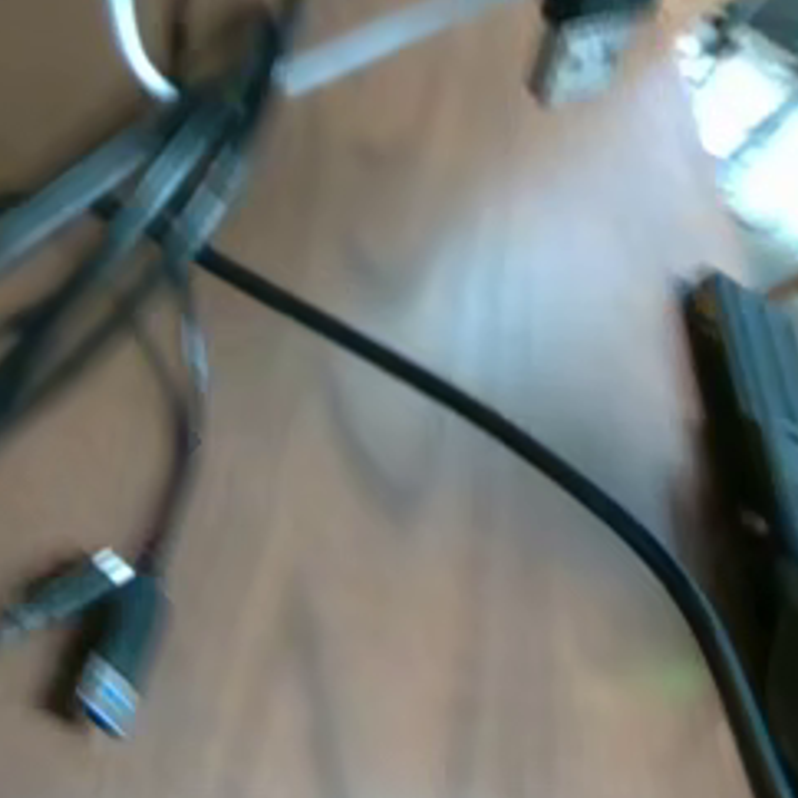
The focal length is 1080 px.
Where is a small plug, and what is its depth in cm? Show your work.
Pixel: (130, 621)
Endpoints: (97, 728), (145, 577)
Apparent size = sqrt((145 - 97)^2 + (728 - 577)^2) = 158 px
Actual size: about 3.8 cm
Depth = focal length * actual size / apparent size = 1080 * 3.8 / 158 = 26.0 cm
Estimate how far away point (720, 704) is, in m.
0.382
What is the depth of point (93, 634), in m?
0.262
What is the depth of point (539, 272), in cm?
49.0
